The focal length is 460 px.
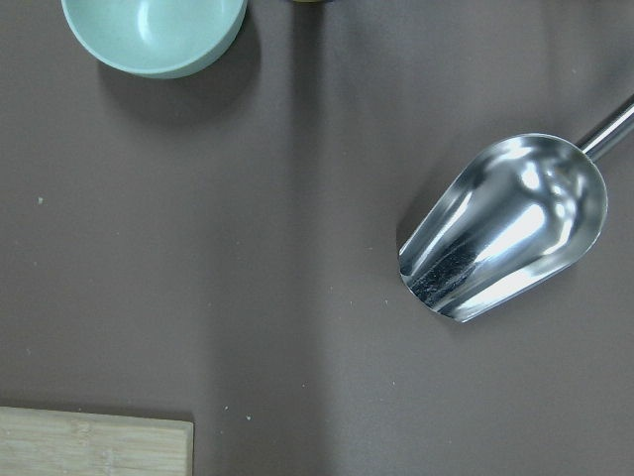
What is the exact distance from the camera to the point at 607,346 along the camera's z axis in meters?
0.343

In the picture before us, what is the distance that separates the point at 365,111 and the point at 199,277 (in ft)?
0.611

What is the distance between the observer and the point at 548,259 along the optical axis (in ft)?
1.041

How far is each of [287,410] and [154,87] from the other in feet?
0.922

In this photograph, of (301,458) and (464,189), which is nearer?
(464,189)

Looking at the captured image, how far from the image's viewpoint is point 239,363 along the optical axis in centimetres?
36.5

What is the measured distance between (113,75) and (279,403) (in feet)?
0.979

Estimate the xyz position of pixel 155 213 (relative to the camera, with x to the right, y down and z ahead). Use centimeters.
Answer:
(-13.3, -1.9, 37.2)

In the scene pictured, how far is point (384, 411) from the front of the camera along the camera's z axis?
356mm

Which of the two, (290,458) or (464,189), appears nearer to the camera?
(464,189)

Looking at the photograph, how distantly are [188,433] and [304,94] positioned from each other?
281 mm

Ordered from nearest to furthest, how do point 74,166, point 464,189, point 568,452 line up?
point 464,189 → point 568,452 → point 74,166

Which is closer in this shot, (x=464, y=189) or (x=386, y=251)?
(x=464, y=189)

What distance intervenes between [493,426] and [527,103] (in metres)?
0.248

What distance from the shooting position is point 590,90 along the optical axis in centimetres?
34.6

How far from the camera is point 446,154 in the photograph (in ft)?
1.164

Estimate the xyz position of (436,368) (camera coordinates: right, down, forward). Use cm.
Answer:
(9.1, 10.2, 35.3)

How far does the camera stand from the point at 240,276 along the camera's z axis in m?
0.366

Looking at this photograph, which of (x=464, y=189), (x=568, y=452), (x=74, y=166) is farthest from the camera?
(x=74, y=166)

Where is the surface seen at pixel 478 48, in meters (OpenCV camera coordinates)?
(0.124, -0.145, 0.353)

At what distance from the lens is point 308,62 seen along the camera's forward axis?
36.4 cm

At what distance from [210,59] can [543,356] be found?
333 millimetres

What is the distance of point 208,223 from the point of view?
0.369 m
